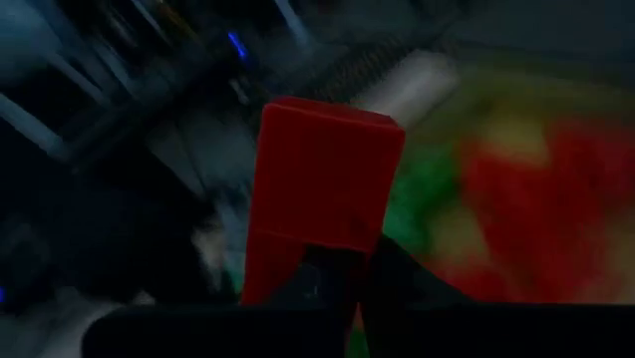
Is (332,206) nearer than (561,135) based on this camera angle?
Yes

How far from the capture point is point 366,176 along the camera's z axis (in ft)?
0.26

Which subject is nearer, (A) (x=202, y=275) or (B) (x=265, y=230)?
(B) (x=265, y=230)

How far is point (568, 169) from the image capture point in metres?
0.22

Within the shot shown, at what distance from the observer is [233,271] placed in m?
0.35

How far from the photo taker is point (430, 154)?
1.020ft

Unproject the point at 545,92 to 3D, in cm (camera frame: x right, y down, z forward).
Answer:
(17.4, -6.6, 24.3)

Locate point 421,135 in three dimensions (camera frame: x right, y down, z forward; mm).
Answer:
(100, -42, 312)

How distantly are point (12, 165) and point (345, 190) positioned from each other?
0.30 meters

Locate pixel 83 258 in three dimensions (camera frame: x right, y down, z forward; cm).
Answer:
(-17.6, 6.0, 24.1)

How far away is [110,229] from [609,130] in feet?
1.22

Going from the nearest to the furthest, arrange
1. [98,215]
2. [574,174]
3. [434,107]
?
[574,174] → [98,215] → [434,107]

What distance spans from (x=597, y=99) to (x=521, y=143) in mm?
60

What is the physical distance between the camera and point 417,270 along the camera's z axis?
71 mm

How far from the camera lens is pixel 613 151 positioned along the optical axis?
21.1 centimetres

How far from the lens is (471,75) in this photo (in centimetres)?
30.2

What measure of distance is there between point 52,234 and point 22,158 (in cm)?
7.5

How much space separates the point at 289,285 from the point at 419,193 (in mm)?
237

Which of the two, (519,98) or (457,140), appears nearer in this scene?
(519,98)

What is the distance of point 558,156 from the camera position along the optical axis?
234 millimetres

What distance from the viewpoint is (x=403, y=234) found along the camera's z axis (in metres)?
0.26

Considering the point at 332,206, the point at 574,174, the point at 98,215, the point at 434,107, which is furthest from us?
the point at 434,107

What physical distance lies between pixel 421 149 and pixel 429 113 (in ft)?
0.12
